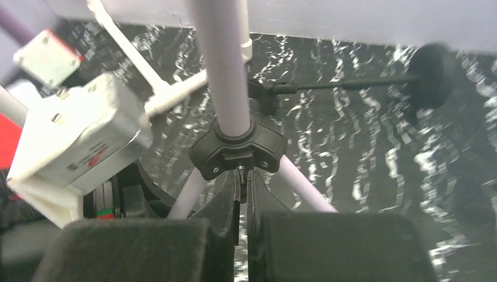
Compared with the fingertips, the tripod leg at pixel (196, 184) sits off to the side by three centimetres to the left.
